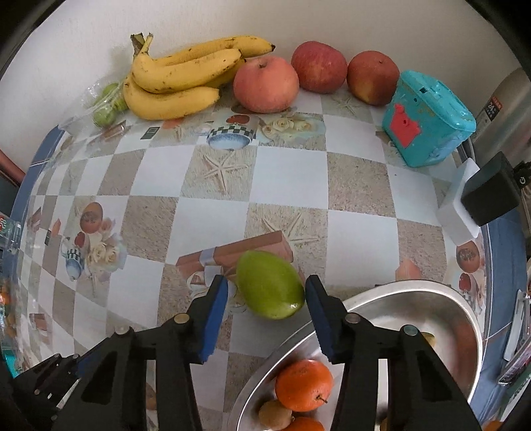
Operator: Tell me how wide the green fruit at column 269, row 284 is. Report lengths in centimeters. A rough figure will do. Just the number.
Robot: 4
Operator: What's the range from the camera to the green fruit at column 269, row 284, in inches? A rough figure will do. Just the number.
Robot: 5
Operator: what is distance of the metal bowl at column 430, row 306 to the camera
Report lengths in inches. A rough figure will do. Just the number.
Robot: 4
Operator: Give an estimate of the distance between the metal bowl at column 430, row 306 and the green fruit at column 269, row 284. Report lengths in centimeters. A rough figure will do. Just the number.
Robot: 13
